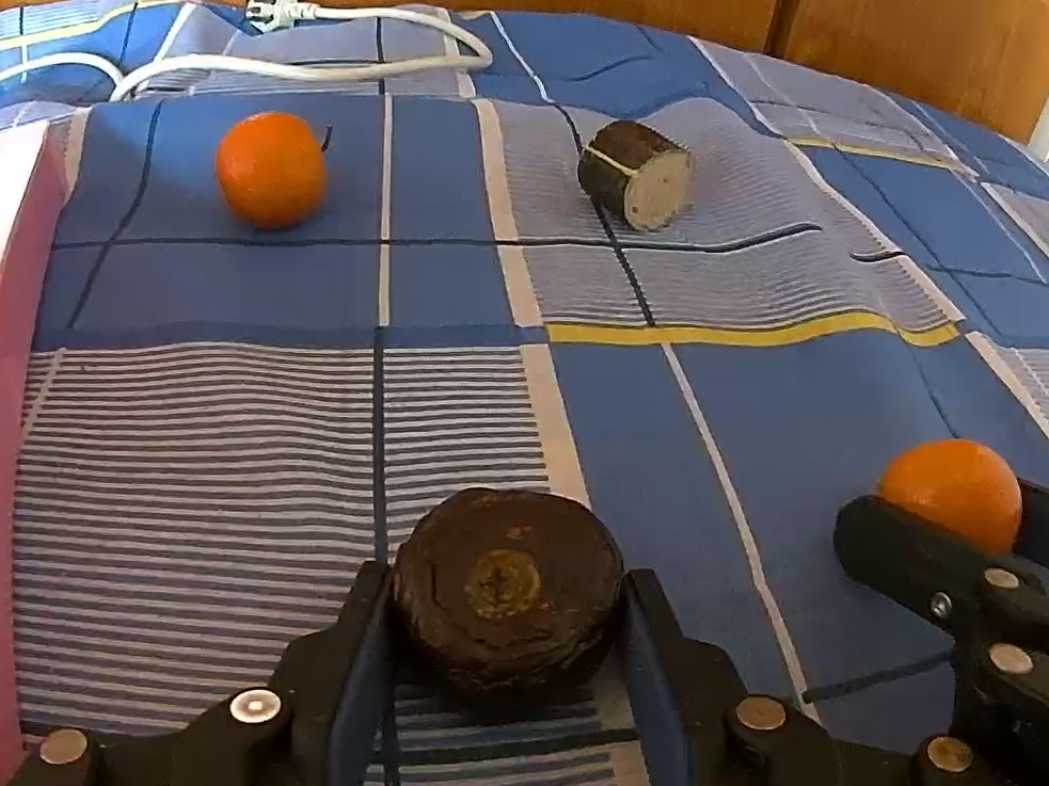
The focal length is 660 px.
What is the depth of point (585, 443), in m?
0.153
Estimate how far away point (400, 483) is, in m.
0.139
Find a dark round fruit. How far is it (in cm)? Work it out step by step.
Location: (507, 581)
Endpoints: (393, 591), (618, 599)
Apparent span = sqrt((618 - 393)^2 + (599 - 591)^2) = 225 px
True span: about 3.7 cm
Distance from the camera = focal length * true span / apparent span = 660 * 3.7 / 225 = 10.9 cm
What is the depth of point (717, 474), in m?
0.150
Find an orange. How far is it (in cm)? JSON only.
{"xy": [957, 485], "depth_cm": 12.0}
